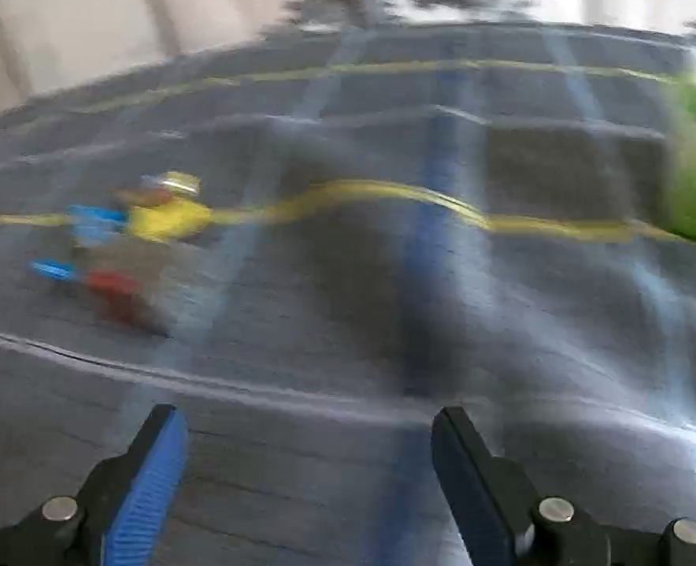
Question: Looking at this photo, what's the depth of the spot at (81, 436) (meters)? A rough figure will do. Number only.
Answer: 0.17

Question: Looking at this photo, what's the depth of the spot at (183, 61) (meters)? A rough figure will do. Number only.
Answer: 0.54

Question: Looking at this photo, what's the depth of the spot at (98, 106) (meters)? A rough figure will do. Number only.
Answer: 0.49

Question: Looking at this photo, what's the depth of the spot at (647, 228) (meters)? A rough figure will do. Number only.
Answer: 0.20

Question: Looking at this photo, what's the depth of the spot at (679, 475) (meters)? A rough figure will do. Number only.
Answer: 0.11

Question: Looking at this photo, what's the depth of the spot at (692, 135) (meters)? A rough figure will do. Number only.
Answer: 0.17

